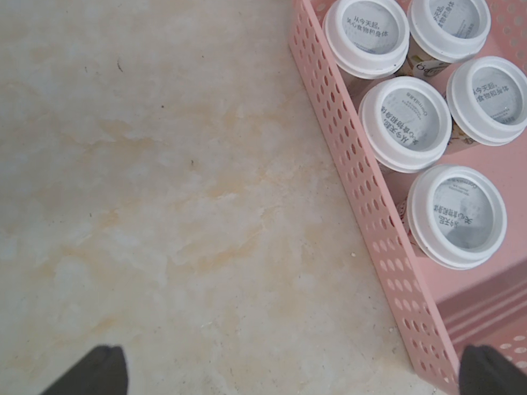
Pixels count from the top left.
<question>Figure out the distance from the fingertips to the yogurt cup at (403, 109). Report lengths in cm.</question>
<answer>22.2</answer>
